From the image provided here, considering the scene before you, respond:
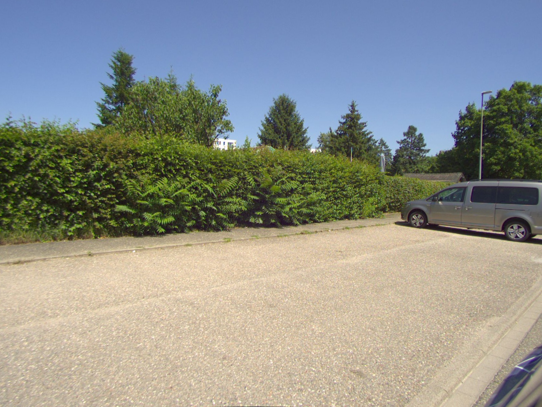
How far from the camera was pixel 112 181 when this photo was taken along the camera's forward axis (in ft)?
24.7

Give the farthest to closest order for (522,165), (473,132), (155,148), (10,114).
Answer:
(473,132)
(522,165)
(155,148)
(10,114)

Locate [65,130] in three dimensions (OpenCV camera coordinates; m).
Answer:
(-4.56, -1.56, 7.23)

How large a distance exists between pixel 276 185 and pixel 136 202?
403 cm

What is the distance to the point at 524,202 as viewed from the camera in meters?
10.6

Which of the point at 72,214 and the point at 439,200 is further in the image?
the point at 439,200

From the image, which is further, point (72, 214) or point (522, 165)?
point (522, 165)

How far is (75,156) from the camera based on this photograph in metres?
7.06

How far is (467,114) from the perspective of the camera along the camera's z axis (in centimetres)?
4681

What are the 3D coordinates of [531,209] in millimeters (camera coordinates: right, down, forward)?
(7831, 167, 10512)

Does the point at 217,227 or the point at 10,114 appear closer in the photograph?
the point at 10,114

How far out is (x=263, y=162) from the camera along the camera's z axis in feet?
35.2

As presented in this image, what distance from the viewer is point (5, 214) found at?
20.8ft

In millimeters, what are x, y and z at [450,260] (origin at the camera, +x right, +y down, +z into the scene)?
(3716, 1140, 7175)

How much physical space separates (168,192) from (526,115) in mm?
50953

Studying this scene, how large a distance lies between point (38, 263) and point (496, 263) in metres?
8.57

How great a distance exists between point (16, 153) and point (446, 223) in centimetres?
1276

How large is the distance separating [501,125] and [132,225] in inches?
1796

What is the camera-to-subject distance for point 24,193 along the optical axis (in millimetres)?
6463

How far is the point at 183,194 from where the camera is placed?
8534 mm

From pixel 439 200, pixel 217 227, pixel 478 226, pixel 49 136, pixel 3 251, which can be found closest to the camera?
pixel 3 251

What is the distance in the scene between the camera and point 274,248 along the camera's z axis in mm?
7460

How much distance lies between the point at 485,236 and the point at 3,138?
1323 cm
